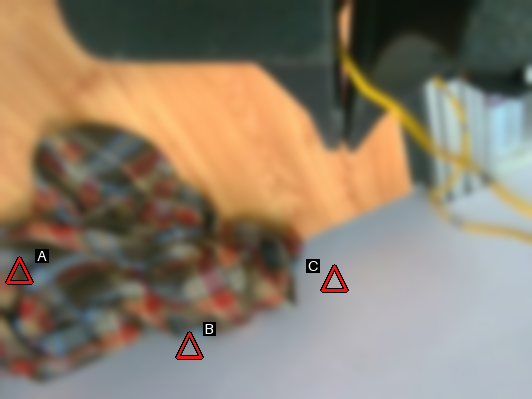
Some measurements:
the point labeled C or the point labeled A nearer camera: The point labeled A
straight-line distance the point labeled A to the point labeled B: 24.7 centimetres
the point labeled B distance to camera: 64.4 centimetres
